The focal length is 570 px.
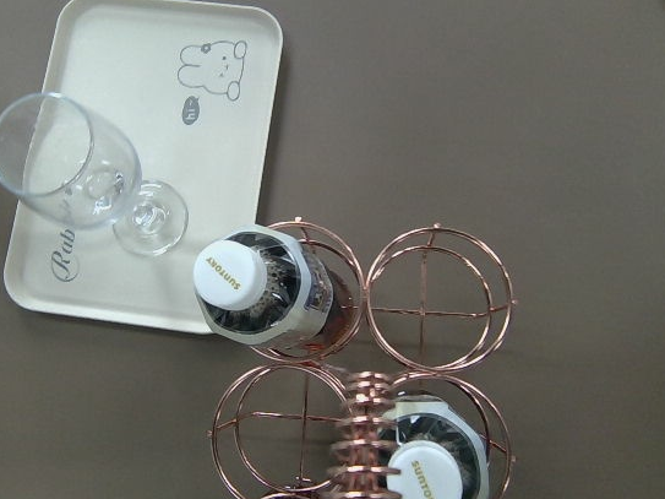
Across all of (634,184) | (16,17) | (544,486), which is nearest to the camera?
(544,486)

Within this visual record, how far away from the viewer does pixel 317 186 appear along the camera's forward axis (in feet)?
1.68

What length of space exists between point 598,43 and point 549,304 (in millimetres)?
241

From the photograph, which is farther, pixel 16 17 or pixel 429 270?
pixel 16 17

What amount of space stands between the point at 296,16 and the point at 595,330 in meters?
0.39

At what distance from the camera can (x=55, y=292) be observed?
51.1 centimetres

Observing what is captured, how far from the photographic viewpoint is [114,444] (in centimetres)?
48.8

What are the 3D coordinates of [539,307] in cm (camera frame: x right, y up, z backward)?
(17.5, -4.9, -48.9)

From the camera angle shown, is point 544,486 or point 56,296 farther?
point 56,296

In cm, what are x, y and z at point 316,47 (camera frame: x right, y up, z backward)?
(-1.5, 18.9, -53.5)

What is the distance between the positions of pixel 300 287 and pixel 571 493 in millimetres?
328

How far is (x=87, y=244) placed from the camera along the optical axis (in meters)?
0.52

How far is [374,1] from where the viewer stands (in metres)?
0.54

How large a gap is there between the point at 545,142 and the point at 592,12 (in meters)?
0.13

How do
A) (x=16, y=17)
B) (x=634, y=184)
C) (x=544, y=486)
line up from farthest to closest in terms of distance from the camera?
(x=16, y=17), (x=634, y=184), (x=544, y=486)

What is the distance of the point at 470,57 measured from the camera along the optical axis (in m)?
0.53

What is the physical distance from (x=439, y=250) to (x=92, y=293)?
1.025 ft

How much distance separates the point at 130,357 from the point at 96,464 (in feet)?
0.31

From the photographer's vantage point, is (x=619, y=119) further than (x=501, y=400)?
Yes

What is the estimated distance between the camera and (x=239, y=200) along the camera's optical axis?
51.1 cm

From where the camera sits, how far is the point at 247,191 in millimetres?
512

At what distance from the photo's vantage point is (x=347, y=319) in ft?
1.36

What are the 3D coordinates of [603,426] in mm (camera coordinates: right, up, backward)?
(222, -145, -473)
